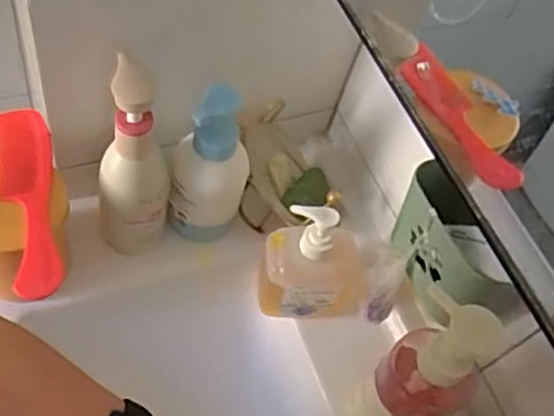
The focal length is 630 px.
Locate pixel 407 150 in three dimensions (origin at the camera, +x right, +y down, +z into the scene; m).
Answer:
(0.134, -0.061, 0.689)

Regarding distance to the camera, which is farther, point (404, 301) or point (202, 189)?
point (404, 301)

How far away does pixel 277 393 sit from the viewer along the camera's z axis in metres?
0.78

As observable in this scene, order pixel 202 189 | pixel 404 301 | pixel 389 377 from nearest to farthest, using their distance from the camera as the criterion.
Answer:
pixel 389 377, pixel 202 189, pixel 404 301

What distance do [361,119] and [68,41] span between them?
13.81 inches

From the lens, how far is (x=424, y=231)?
0.56 m

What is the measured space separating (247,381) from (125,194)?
0.998 feet

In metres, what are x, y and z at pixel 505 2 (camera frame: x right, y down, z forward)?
(0.447, -0.412, 1.330)

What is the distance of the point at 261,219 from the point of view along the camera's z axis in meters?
0.74

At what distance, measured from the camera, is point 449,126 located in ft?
2.24

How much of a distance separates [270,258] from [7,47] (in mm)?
654

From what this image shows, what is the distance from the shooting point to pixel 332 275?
61.5 centimetres

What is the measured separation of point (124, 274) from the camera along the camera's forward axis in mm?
693

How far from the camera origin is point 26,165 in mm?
583

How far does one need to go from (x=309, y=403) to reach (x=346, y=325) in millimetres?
114

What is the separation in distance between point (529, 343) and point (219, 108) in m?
0.33

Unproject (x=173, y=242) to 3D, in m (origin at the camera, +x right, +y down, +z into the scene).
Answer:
(-0.121, 0.040, 0.719)

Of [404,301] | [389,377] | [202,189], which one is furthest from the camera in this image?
[404,301]

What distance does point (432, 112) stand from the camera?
2.231ft

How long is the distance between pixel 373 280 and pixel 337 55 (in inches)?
9.62

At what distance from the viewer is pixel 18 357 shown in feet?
1.26
